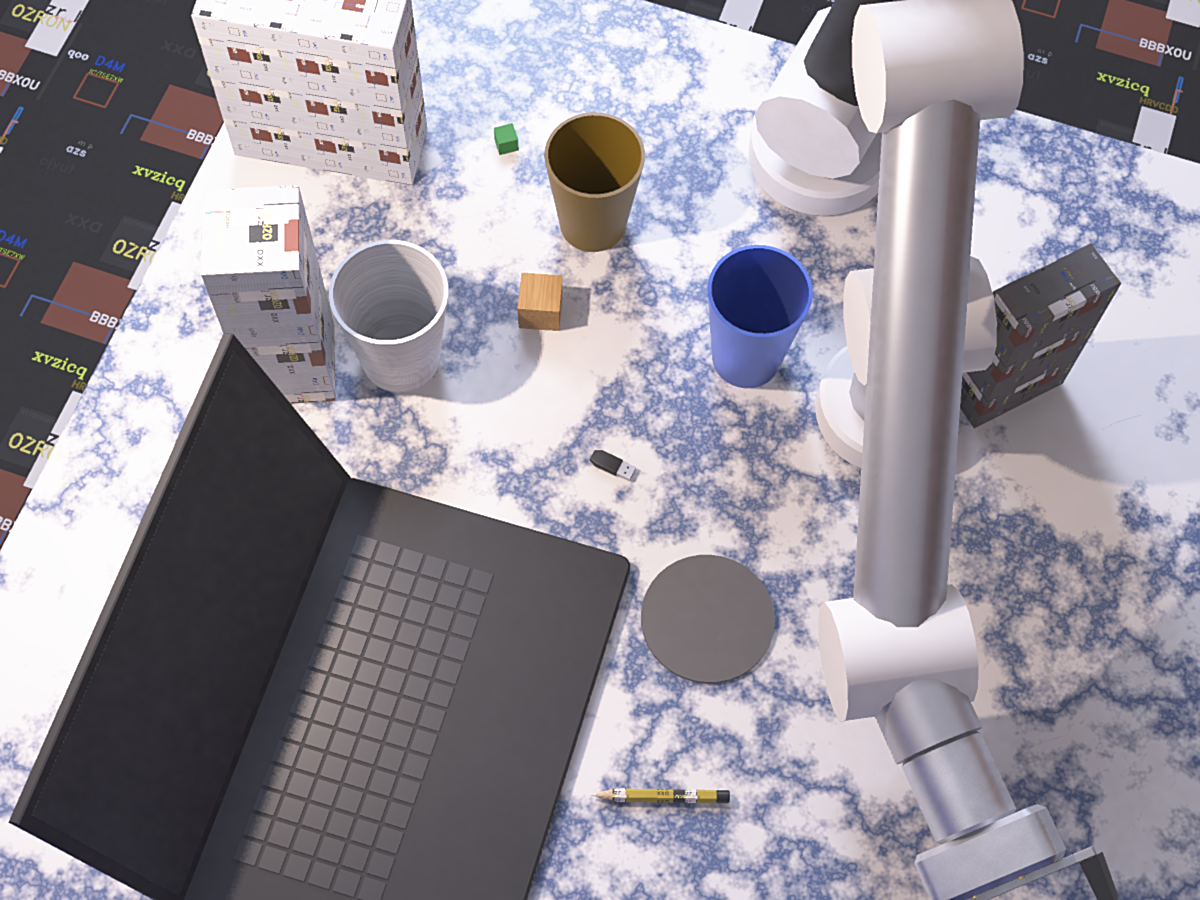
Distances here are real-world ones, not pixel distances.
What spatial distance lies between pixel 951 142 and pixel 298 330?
0.501 m

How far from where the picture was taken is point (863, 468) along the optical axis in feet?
3.977

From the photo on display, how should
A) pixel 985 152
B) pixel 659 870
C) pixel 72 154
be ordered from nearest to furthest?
pixel 659 870 → pixel 985 152 → pixel 72 154

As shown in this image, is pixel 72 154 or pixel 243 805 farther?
pixel 72 154

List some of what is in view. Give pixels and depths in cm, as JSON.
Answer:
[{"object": "block", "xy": [540, 301], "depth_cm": 144.5}, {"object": "box", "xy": [1039, 332], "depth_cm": 130.8}]

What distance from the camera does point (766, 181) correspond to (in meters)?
1.514

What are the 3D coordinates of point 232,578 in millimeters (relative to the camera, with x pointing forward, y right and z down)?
(1264, -263, 92)

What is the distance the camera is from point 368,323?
1445 mm

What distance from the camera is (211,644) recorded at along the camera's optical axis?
49.26 inches

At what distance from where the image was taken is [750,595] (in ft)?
4.518

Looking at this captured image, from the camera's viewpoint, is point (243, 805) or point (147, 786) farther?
point (243, 805)

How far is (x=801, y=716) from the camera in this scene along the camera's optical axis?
4.406 ft

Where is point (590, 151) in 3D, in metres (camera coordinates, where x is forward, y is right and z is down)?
(1.472, -0.008, -0.248)

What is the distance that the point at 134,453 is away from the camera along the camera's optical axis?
142.1 centimetres

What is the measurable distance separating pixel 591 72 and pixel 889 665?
0.649 metres

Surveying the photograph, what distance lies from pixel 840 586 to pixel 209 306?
1.868 feet

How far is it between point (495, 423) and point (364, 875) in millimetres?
376

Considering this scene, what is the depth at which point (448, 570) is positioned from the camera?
137.2 cm
